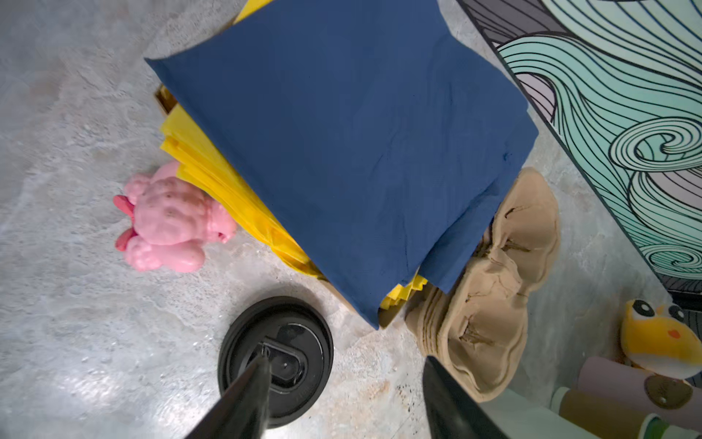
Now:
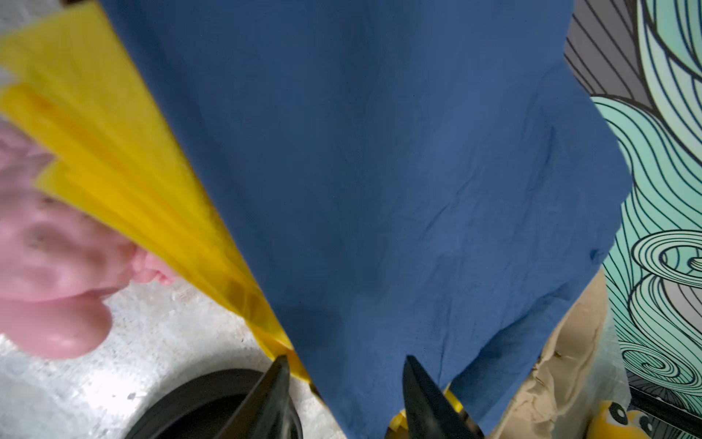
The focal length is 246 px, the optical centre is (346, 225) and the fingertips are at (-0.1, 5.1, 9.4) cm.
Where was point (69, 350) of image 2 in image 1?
[191, 266]
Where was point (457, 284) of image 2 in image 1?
[405, 202]
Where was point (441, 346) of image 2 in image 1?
[403, 246]
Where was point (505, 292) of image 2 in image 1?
[445, 200]
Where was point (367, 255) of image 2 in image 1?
[334, 194]
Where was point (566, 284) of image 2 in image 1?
[492, 184]
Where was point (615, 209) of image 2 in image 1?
[518, 122]
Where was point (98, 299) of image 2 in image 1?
[197, 244]
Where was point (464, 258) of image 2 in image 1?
[406, 184]
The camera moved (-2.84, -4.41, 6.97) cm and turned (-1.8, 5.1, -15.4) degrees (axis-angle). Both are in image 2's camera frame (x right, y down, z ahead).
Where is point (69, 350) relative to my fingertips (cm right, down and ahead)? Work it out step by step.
Match in image 1: (191, 266)
Lens distortion: small
Without the rotation = (191, 266) rotated by (1.8, -5.1, 15.4) degrees = (154, 212)
Shift in y = 212 - 350 = -138 px
Pixels from centre = 212 - 225 = -13 px
Depth = (focal length * move down - pixels from centre * move ahead) / shift = (246 * (-4.41) - (-13) * 6.97) / (-138) = (-1084.86 - (-90.61)) / (-138) = -994.25 / (-138) = 7.2 cm
Right of the camera ≈ -8.1 cm
Down from the camera ≈ 3.4 cm
From the fingertips = (right, down, depth) - fingertips = (-8.1, 3.4, 7.2) - (-0.1, 5.1, 9.4) = (-8.0, -1.7, -2.2) cm
Between the fingers? no
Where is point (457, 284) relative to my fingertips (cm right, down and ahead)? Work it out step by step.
Match in image 1: (405, 202)
Lens distortion: small, but non-square pixels can throw off triangulation
Estimated depth ≈ 14.0 cm
Right of the camera ≈ 6.4 cm
Down from the camera ≈ 3.1 cm
From the fingertips = (right, down, depth) - fingertips = (6.4, 3.1, 14.0) - (-0.1, 5.1, 9.4) = (6.5, -2.0, 4.6) cm
Between the fingers? no
